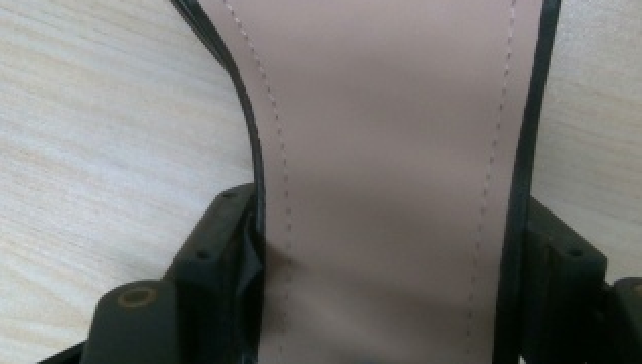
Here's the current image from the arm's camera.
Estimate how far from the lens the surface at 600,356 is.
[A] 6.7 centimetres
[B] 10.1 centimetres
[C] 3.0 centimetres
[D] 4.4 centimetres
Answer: [A]
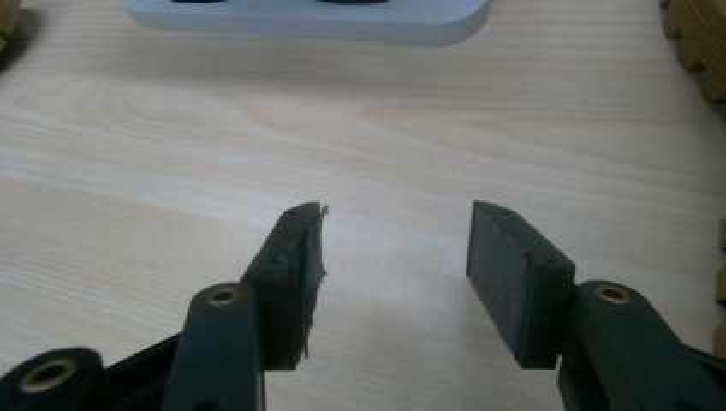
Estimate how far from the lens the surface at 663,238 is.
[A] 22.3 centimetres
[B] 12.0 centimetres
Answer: [B]
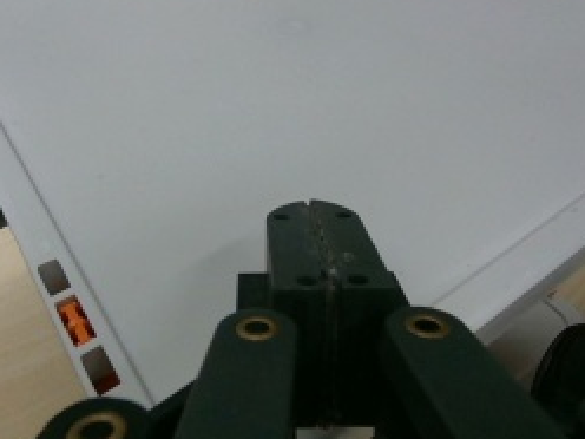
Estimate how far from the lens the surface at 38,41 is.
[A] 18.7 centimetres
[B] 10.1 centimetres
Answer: [A]
